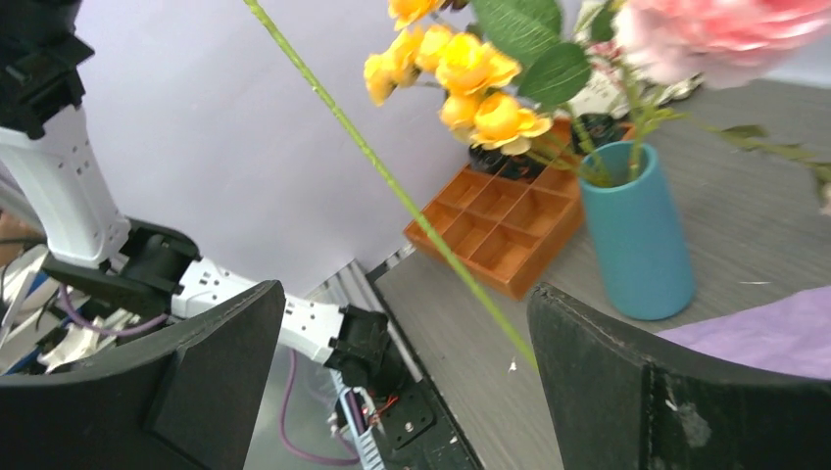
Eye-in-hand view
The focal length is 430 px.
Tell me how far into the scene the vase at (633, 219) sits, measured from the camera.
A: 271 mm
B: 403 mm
B

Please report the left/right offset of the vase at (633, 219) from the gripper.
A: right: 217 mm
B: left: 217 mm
A

